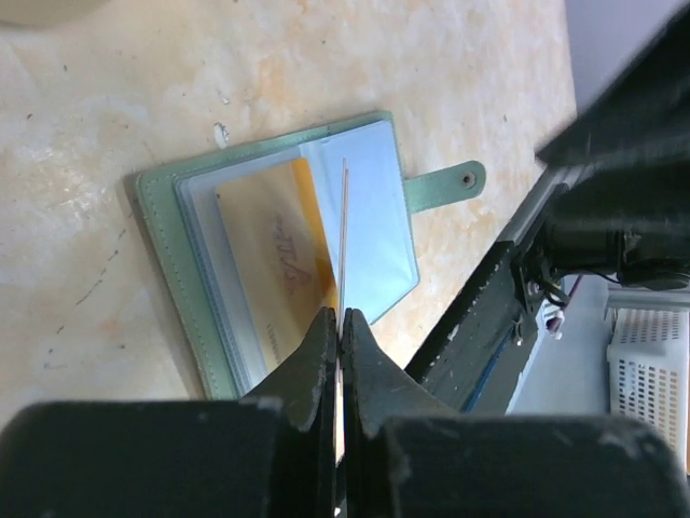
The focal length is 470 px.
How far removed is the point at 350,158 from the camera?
0.223 metres

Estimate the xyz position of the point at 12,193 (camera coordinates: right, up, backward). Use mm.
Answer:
(-89, 17, -122)

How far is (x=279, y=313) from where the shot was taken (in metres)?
0.184

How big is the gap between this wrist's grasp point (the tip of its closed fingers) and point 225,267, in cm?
4.6

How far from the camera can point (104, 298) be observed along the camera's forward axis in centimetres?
14.2

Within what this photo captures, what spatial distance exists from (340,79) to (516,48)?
29.2 cm

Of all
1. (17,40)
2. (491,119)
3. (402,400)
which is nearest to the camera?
(402,400)

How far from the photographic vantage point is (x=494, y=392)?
1.255ft

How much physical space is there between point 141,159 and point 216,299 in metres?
0.052

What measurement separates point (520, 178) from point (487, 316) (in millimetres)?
154

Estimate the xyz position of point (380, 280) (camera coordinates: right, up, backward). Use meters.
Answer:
(0.018, -0.011, -0.245)

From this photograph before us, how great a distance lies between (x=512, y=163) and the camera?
434mm

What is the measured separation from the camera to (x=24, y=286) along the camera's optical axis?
0.125 m

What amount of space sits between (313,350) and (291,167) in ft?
0.339

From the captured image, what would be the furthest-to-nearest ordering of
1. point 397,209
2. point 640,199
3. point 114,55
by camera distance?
point 397,209 > point 640,199 > point 114,55

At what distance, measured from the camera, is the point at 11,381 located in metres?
0.122

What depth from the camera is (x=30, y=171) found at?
0.412 ft

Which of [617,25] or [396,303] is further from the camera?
[617,25]

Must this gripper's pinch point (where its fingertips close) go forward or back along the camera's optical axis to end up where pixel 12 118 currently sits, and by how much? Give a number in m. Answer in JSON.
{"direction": "back", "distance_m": 0.027}

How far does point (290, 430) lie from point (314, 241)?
0.544 ft

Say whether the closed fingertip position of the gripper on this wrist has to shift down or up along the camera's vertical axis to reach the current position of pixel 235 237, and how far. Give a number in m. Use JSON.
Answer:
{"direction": "up", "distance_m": 0.027}

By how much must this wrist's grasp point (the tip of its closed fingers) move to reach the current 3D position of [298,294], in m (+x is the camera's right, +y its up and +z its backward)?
(-0.018, 0.005, -0.044)

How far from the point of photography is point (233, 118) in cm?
18.0

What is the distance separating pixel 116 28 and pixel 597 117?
0.545 ft

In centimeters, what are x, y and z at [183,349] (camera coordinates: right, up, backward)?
(-5.7, -3.2, -16.4)

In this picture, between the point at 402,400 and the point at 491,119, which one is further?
the point at 491,119

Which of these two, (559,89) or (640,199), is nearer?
(640,199)
